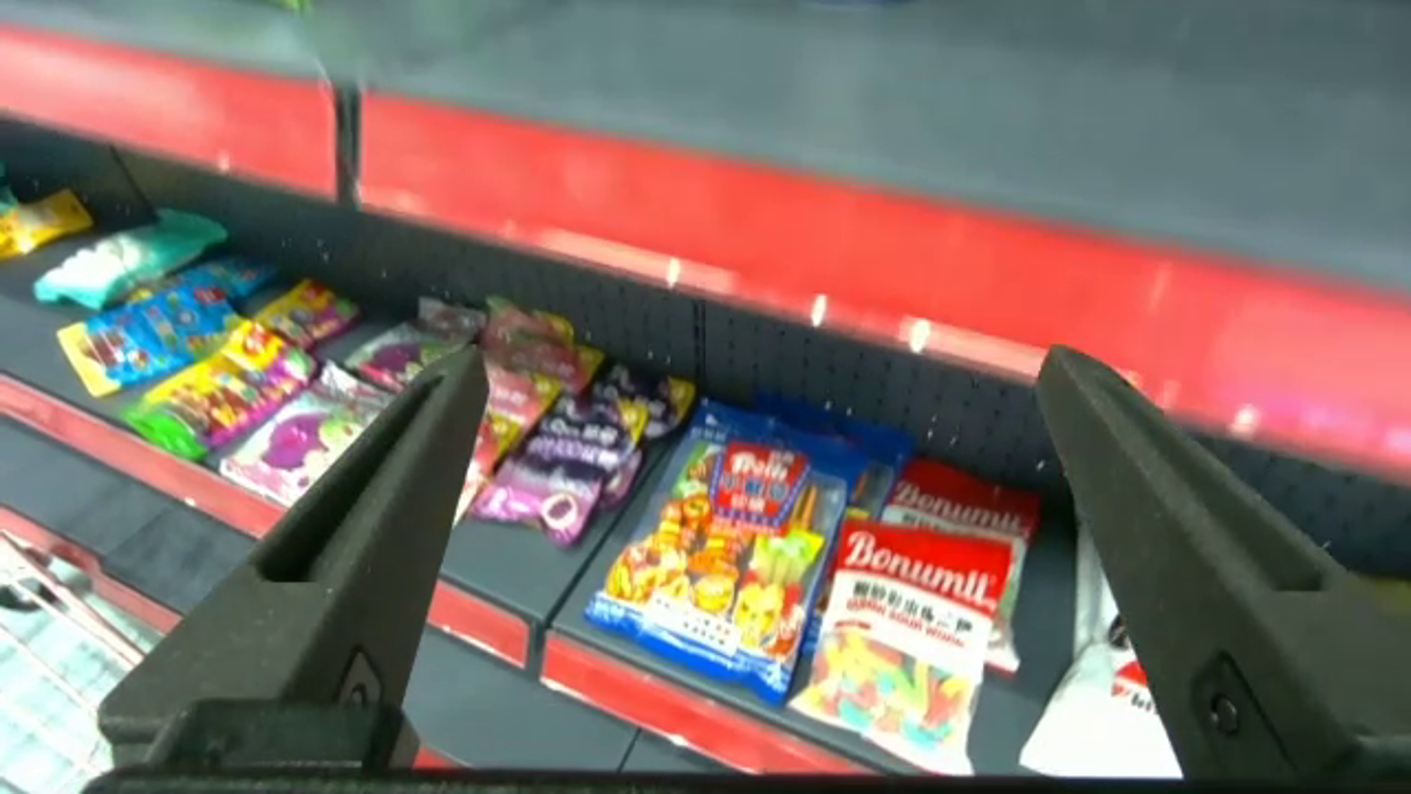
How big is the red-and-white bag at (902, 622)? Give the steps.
Actual size ≈ 16.1 cm
Edge pixels: (880, 743), (920, 533)
Size in pixels = sqrt((920 - 880)^2 + (743 - 533)^2) = 214 px
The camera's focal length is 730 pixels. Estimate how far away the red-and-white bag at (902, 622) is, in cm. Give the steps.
Depth = focal length * actual size / size in pixels = 730 * 16.1 / 214 = 54.9 cm
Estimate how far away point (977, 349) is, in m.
0.205
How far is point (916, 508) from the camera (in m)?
0.628
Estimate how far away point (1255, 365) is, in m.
0.181
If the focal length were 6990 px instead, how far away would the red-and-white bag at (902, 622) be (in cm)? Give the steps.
Depth = focal length * actual size / size in pixels = 6990 * 16.1 / 214 = 525.9 cm
